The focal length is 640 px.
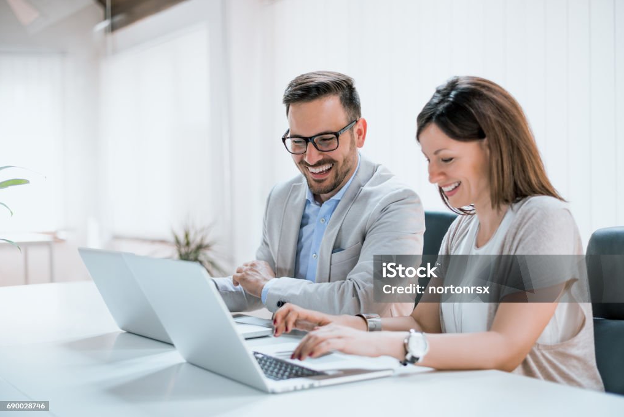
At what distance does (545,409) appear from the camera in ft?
3.36

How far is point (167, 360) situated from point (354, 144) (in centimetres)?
114

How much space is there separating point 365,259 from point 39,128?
359cm

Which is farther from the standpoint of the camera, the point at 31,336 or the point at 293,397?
the point at 31,336

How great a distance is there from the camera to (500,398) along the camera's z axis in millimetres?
1080

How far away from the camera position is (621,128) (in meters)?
2.76

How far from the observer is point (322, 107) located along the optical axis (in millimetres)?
2195

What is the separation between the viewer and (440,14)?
355 centimetres

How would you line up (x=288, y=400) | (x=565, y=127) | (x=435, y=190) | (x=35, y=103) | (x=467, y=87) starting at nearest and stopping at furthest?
(x=288, y=400)
(x=467, y=87)
(x=565, y=127)
(x=435, y=190)
(x=35, y=103)

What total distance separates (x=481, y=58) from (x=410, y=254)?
166 cm

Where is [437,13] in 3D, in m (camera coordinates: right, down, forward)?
(0.70, -1.09, 3.56)

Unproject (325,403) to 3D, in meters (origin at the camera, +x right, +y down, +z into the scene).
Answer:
(0.02, 0.33, 1.07)

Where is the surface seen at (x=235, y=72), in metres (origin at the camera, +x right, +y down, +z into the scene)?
(-0.61, -1.08, 5.04)

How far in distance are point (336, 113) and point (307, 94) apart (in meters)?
0.12

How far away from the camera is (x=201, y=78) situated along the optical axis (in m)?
5.20

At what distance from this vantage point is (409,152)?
12.4 ft

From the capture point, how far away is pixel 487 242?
1544 millimetres

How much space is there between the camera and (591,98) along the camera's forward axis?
2865 mm

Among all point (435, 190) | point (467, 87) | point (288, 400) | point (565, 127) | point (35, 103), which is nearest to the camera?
point (288, 400)

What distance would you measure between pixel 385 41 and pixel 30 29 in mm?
2651

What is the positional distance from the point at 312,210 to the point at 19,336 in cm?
107

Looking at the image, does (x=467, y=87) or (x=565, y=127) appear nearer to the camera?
(x=467, y=87)

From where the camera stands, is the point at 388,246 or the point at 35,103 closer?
the point at 388,246
